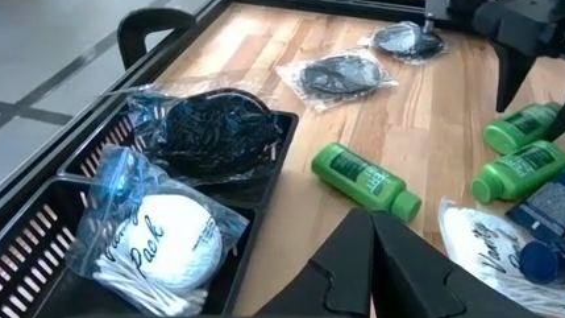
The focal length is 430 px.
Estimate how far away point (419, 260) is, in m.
0.076
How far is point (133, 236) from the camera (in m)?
0.282
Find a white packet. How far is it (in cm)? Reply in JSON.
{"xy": [485, 242], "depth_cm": 30.4}
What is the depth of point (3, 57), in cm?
243.8
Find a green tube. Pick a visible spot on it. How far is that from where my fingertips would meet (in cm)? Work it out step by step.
Where the fingertips would meet: at (367, 236), depth ≈ 11.0 cm
Green tube: at (373, 186), depth ≈ 35.9 cm
Forward = object depth - fingertip depth = 35.9 - 11.0 = 24.9 cm
Right of the fingertips ≈ 2.8 cm
Down from the fingertips ≈ 0.2 cm
Total distance = √(forward² + right² + down²) = √(24.9² + 2.8² + 0.2²) = 25.1 cm
